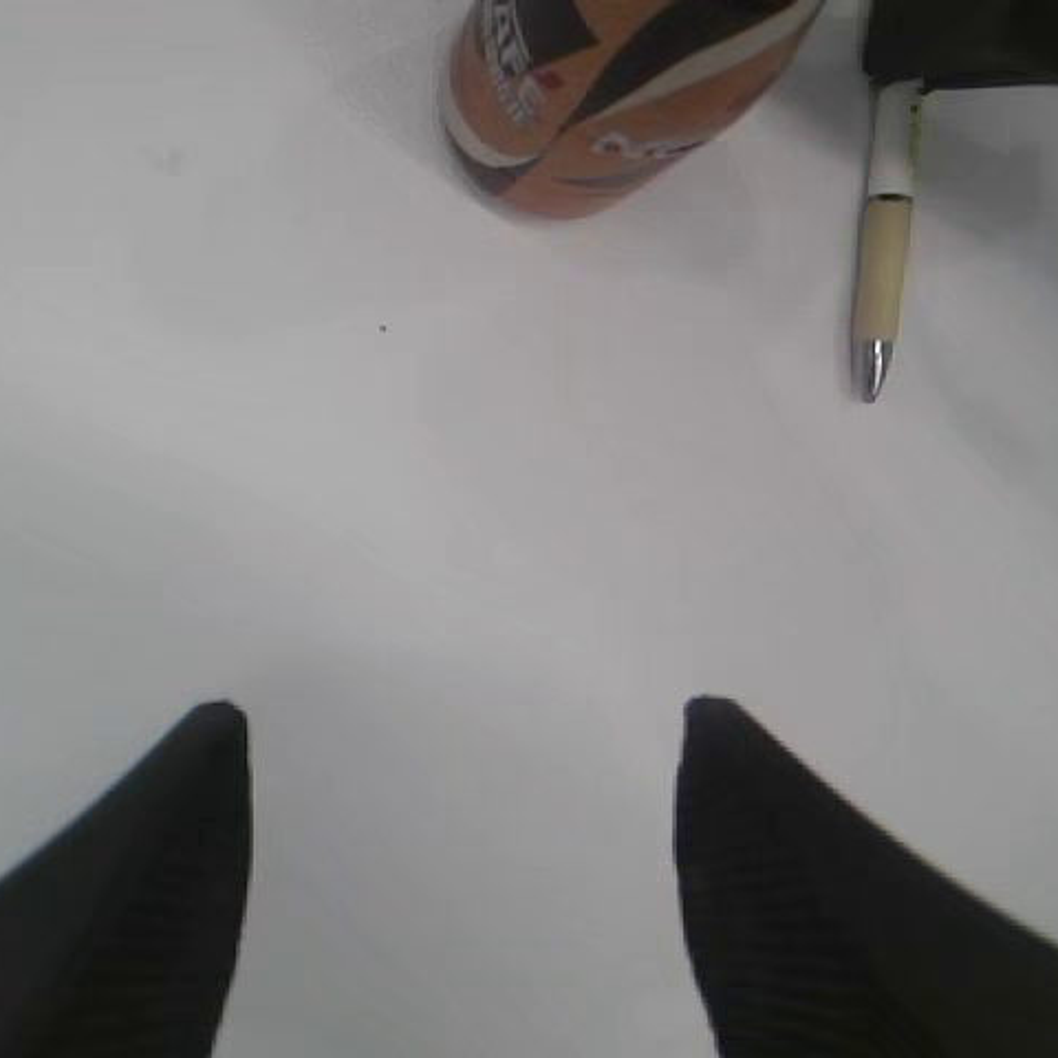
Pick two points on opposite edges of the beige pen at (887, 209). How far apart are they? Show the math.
True span ≈ 8.5 cm
Endpoints: (868, 402), (900, 82)
Span in the image = sqrt((900 - 868)^2 + (402 - 82)^2) = 322 px
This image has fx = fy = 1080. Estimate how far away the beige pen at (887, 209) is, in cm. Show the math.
Depth = focal length * true span / span in the image = 1080 * 8.5 / 322 = 28.5 cm
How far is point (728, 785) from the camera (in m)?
0.101
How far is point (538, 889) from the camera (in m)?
0.274
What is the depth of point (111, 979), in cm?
7.5
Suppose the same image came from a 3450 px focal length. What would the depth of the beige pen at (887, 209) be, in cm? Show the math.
Depth = focal length * true span / span in the image = 3450 * 8.5 / 322 = 91.1 cm
